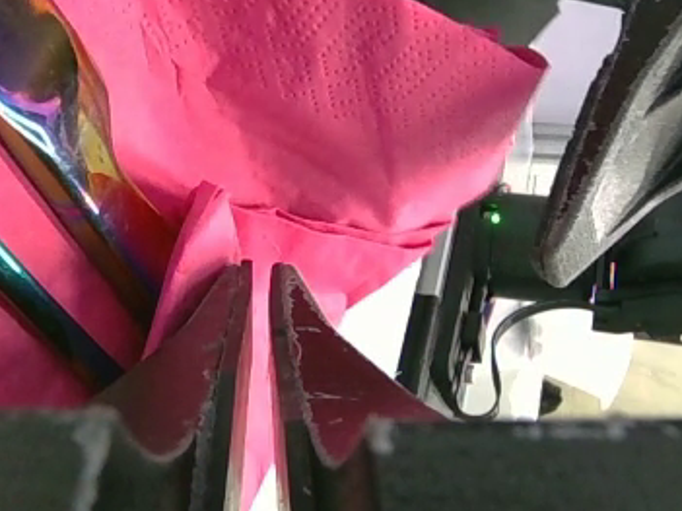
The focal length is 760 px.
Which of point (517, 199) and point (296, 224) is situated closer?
point (296, 224)

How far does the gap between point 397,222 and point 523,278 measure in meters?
0.27

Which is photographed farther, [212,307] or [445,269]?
[445,269]

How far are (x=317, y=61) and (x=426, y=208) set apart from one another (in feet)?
0.16

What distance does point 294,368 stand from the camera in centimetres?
9.4

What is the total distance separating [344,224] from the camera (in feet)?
0.57

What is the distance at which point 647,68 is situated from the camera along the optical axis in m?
0.14

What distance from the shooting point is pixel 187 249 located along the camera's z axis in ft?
0.42

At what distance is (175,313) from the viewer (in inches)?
4.98

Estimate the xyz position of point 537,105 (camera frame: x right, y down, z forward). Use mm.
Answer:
(197, -152, 781)

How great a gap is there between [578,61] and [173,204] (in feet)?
2.14

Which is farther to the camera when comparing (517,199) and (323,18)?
(517,199)

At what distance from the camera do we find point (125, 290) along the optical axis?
0.413ft

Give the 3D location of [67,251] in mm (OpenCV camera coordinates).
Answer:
(-41, 0, 111)

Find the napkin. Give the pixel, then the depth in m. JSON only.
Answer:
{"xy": [276, 49], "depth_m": 0.138}

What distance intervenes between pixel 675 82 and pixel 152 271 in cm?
10.4

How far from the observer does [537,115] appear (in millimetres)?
794

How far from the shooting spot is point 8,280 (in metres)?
0.10
